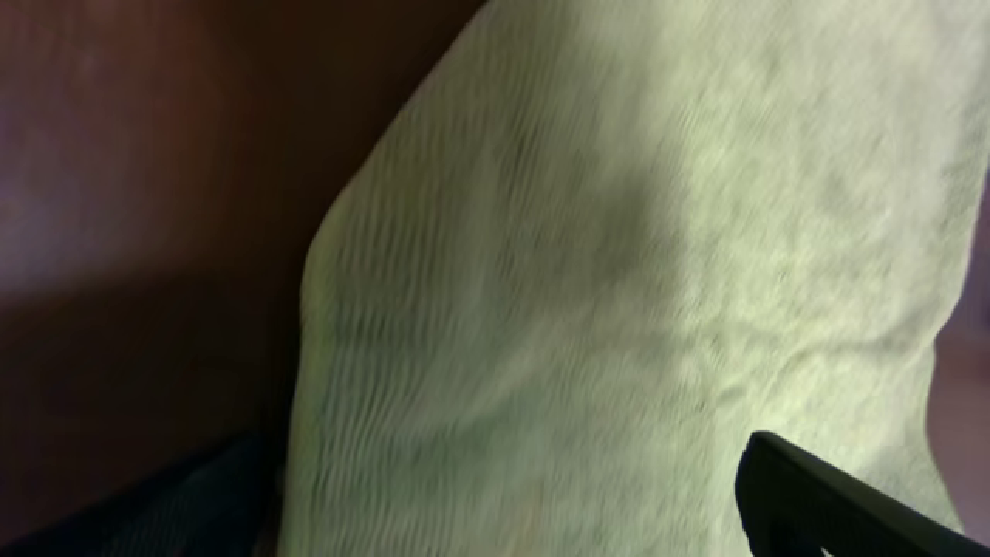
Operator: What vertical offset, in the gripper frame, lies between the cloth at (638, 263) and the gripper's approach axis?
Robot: Up: 15 millimetres
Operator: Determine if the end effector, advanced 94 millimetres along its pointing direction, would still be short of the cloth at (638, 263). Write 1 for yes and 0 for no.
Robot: 0
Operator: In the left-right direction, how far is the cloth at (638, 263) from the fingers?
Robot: Right: 39 millimetres
